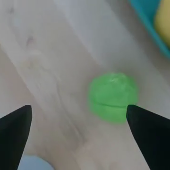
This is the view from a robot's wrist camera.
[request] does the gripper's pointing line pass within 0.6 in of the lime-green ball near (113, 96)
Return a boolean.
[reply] False
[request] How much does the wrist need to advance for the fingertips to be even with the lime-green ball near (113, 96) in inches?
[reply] 1.1 in.
